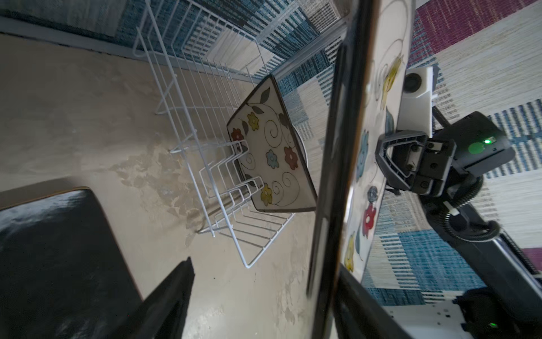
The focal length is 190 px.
Seen from the camera, the surface at x=476, y=76 lies at a depth of 20.2 inches.
From the lens, the surface at x=474, y=116 is about 10.2 inches away.
Relative to the camera, the surface at x=40, y=83 sits at a depth of 9.7 inches.
A straight line from the surface at x=312, y=293 to the surface at x=474, y=116 would be 13.4 inches long.
Relative to the camera, the surface at x=391, y=230 sits at a depth of 27.7 inches.
Of the surface at x=251, y=16 and the surface at x=384, y=172, nearest the camera position is the surface at x=384, y=172.
In camera coordinates, the surface at x=312, y=293 has a depth of 3.3 inches.
distance from the surface at x=251, y=16 to the surface at x=384, y=172 is roughly 17.5 inches
